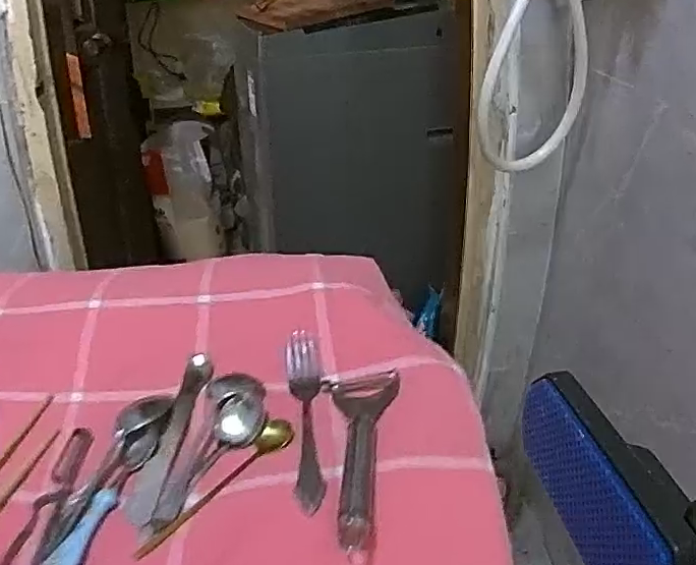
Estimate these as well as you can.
Is pixel 458,549 more in the foreground than pixel 198,149? (Y/N)
Y
How far is pixel 518,322 from where the picture was taken? Round it. Spell it out.
one hundred fifteen centimetres
Estimate the camera's range to pixel 358,138. Round it. Spell it out.
one hundred thirty centimetres
Distance of pixel 166,533 from the lens? Round it. Spell it out.
thirty-six centimetres
Is the distance from the camera to pixel 148,25 smaller than the distance from the camera to pixel 96,293? (Y/N)
N
Judging from the image, how far is pixel 518,322 from pixel 358,138? Round it. Spell it out.
fifty-one centimetres
